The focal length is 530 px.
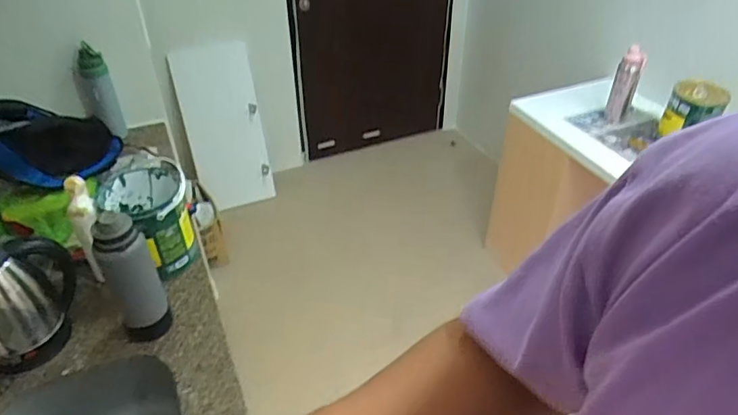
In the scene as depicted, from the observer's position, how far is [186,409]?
944mm

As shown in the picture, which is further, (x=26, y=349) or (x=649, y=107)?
(x=649, y=107)

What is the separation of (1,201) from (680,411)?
1.352m

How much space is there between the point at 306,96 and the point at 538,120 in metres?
1.112

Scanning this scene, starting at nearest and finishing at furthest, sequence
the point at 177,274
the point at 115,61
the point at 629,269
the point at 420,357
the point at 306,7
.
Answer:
1. the point at 629,269
2. the point at 420,357
3. the point at 177,274
4. the point at 115,61
5. the point at 306,7

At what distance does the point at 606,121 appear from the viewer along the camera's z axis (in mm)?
1781

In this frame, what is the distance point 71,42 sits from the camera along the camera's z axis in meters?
1.380

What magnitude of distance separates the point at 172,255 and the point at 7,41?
714mm

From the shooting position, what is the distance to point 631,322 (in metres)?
0.225

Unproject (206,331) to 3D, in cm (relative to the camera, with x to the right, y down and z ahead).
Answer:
(-32.3, 24.7, 106.0)

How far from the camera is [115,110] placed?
1.469m

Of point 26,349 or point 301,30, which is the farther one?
point 301,30

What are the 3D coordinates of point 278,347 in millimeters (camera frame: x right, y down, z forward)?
(-421, 649, 2465)

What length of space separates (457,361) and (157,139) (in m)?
1.411

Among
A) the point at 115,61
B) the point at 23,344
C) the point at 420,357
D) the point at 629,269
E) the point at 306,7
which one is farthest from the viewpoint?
the point at 306,7

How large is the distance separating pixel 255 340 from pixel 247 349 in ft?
0.180

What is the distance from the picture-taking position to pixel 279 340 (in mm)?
2471

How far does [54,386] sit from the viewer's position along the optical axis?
1.009m

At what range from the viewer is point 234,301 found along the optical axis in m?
2.342

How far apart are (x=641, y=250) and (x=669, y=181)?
0.104 feet

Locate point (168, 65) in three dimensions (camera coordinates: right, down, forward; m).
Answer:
(-0.800, -0.565, 2.126)

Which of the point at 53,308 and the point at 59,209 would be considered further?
the point at 59,209

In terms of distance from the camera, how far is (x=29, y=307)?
0.972 m
